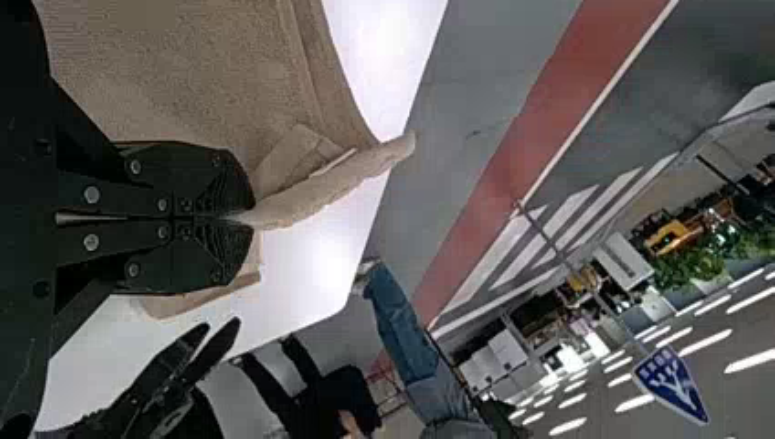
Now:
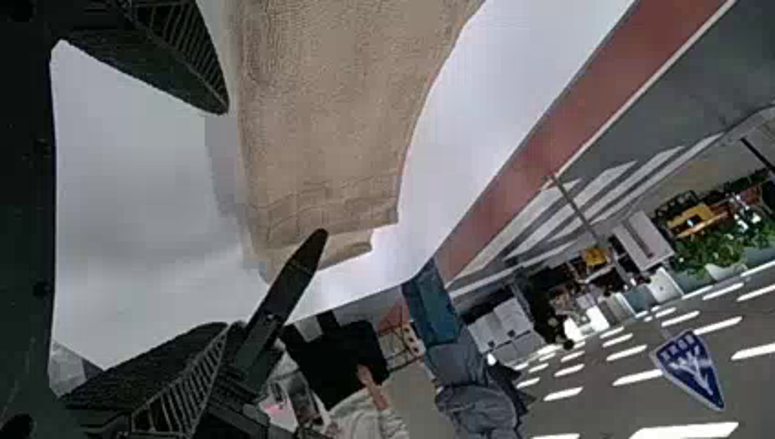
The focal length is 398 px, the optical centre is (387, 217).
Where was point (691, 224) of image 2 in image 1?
[668, 241]
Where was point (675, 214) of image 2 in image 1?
[651, 233]
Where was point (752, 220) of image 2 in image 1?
[728, 232]
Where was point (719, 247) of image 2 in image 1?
[699, 262]
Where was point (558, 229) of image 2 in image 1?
[538, 256]
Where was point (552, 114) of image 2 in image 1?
[504, 145]
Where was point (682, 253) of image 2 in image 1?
[665, 270]
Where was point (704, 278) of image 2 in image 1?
[690, 293]
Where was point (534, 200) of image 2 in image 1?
[506, 229]
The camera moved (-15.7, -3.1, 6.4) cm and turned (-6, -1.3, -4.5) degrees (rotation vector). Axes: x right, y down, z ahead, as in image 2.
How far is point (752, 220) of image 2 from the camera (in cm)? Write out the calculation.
In image 1: (728, 232)
Lens distortion: small
Corrected for the turn = (728, 232) rotated by (6, 1.3, 4.5) degrees = (743, 218)
Parallax in x = 743 - 752 = -9 px, too small to triangulate
Depth ≈ 969.9 cm
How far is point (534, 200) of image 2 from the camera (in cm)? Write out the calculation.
In image 1: (506, 229)
Lens distortion: small
Corrected for the turn = (506, 229) rotated by (6, 1.3, 4.5) degrees = (516, 197)
Parallax in x = 516 - 534 = -18 px
Pixels from centre = 516 - 387 = 129 px
Depth = (focal length × move right - pixels from centre × move ahead) / parallax = (398 × (-15.7) - 129 × 6.4) / (-18) = (-6248.6 - 825.6) / (-18) = -7074.2 / (-18) = 393.0 cm
